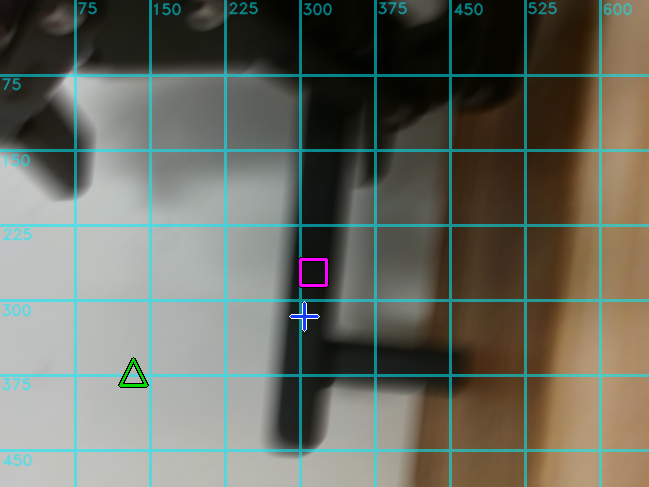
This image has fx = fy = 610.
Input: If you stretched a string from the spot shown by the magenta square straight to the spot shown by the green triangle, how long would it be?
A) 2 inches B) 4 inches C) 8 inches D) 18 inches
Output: B
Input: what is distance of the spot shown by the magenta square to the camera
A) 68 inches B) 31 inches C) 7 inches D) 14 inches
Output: C
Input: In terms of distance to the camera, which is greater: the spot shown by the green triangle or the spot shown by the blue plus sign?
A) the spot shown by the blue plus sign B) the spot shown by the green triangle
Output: B
